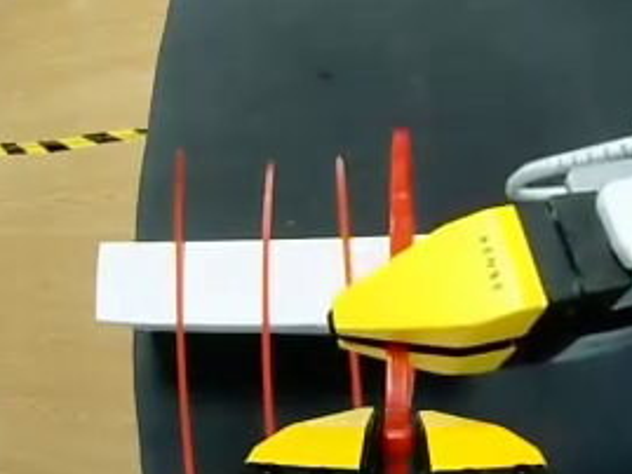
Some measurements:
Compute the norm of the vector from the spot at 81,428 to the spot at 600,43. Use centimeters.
144.9 centimeters

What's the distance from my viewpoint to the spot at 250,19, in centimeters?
55.0 centimeters

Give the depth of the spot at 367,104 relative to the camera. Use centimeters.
50.5 centimeters

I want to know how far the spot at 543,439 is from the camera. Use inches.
15.8 inches

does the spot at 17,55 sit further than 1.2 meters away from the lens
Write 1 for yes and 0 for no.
1

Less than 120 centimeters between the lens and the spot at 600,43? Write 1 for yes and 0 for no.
1

